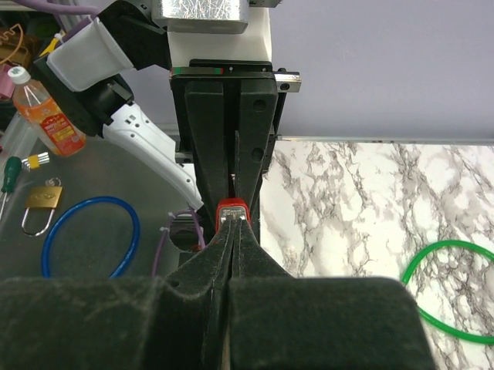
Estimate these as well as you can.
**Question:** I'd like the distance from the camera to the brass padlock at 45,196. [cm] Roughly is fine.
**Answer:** I'd say 63 centimeters.

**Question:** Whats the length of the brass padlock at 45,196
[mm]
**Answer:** It's about 107 millimeters long.

